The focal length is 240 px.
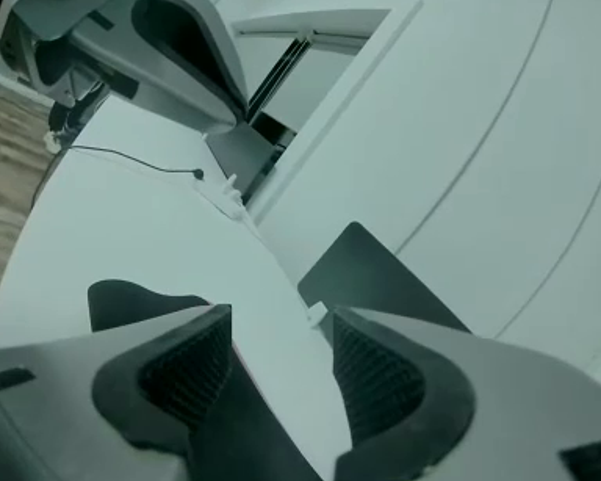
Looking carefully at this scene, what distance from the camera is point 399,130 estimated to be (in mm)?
624

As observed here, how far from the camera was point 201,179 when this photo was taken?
69.4cm

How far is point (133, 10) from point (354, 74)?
845mm

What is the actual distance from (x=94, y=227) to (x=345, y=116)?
77.1cm

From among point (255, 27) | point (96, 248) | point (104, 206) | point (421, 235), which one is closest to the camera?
point (96, 248)

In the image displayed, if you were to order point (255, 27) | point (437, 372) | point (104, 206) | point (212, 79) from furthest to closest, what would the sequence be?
point (255, 27)
point (104, 206)
point (212, 79)
point (437, 372)

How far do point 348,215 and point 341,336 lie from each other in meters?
0.62

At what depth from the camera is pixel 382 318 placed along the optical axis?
0.326 feet

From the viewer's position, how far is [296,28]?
1176 mm

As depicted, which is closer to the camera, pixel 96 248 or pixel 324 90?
pixel 96 248

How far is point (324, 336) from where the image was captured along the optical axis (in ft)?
1.80

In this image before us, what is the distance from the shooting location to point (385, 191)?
64.6 centimetres

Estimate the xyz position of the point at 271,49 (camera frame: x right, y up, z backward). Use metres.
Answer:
(-0.188, 1.372, -1.340)

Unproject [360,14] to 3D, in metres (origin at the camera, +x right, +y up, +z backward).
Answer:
(0.308, 0.989, -0.750)

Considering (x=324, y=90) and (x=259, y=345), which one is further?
(x=324, y=90)

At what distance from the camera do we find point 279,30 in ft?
4.36

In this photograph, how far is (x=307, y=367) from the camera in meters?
0.44

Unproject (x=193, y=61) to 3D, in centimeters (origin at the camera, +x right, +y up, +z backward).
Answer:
(-6.6, 10.9, -10.9)

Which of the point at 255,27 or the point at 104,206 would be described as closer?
the point at 104,206

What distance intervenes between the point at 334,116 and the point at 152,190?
0.63 meters

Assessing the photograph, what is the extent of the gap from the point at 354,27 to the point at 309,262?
3.719 ft

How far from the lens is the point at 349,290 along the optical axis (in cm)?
52.6

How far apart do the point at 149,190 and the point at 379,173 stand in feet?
2.06
